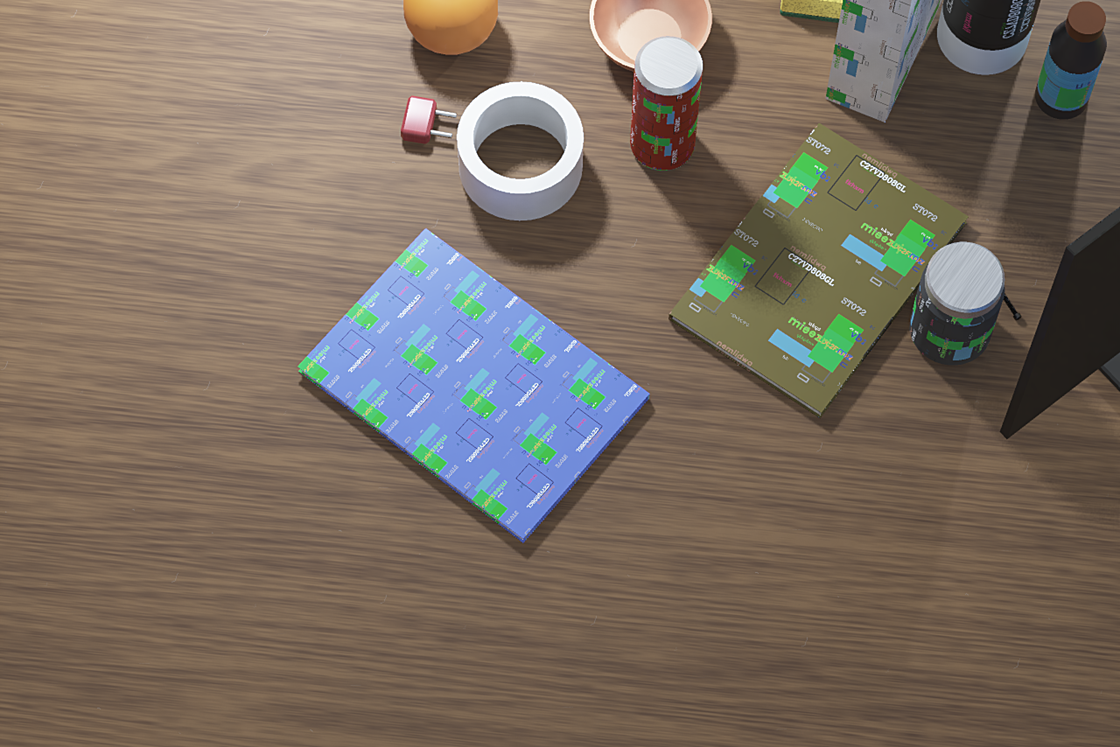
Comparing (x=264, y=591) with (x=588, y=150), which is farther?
(x=588, y=150)

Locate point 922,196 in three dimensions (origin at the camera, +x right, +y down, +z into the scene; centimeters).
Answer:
(29.3, -14.3, 245.1)

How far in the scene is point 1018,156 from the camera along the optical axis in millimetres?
2480

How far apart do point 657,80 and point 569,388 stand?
0.251 m

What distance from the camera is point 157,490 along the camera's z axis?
2357 mm

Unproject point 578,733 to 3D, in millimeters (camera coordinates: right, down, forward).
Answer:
(14, 270, 2280)

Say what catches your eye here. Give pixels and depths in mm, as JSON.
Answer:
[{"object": "jar", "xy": [957, 303], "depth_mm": 2314}, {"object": "book", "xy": [817, 269], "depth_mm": 2424}]

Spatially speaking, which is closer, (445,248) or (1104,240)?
(1104,240)

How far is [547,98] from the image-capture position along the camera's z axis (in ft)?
8.019

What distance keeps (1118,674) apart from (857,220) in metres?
0.421

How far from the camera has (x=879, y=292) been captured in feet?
7.928

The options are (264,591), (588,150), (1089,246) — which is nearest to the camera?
(1089,246)

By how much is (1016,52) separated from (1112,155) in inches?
4.53

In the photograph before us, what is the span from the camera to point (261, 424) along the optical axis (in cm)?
238.0

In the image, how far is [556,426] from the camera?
2.370 meters

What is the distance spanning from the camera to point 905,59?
2.443 m

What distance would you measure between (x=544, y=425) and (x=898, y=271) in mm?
312

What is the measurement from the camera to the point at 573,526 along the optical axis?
7.700 ft
